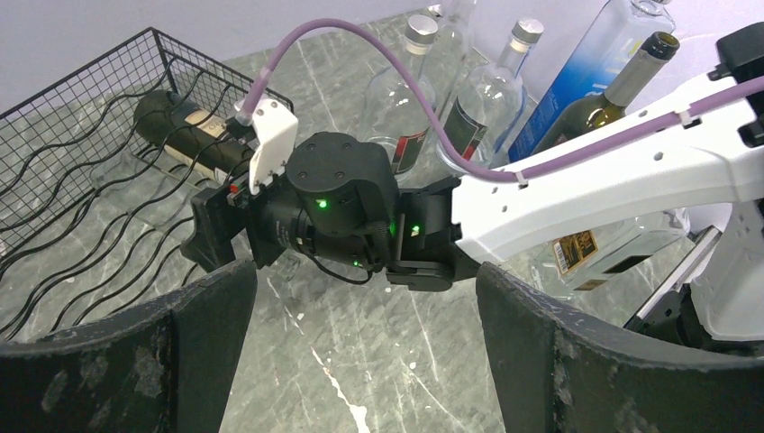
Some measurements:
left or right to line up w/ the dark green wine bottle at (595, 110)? right
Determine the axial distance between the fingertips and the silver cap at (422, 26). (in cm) 32.8
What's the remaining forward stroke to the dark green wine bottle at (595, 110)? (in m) 0.281
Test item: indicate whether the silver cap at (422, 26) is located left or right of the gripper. right
